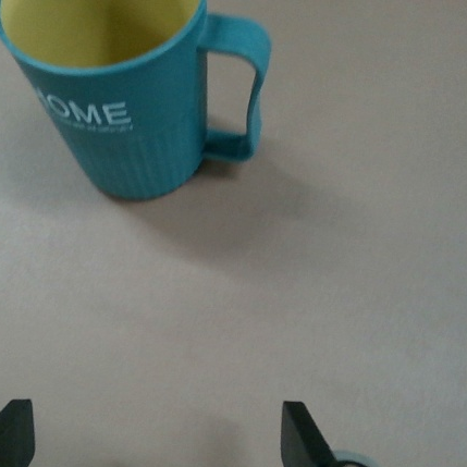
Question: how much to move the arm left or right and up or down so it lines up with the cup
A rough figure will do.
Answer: Left: 14 millimeters, up: 132 millimeters.

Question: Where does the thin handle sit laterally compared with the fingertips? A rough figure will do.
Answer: Right: 27 millimeters.

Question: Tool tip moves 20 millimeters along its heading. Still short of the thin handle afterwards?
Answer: Nope.

